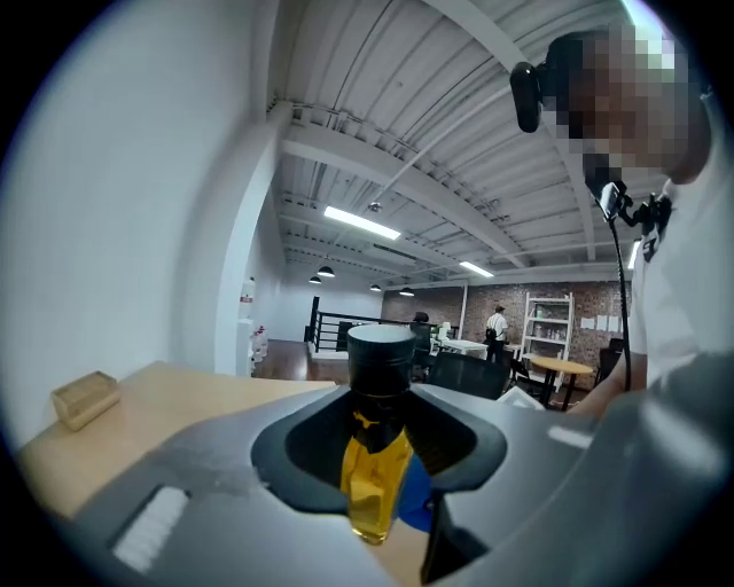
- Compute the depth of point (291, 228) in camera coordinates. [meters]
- It's 4.14m away.
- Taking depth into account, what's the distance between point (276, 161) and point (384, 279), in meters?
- roughly 4.16m
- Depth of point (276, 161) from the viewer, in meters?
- About 1.38m from the camera.
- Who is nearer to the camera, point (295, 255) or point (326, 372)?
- Closer: point (326, 372)
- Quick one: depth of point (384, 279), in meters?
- 5.20m, roughly.
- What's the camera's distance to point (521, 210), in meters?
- Point (521, 210) sits about 1.99m away.
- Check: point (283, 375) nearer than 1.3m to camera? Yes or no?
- No.
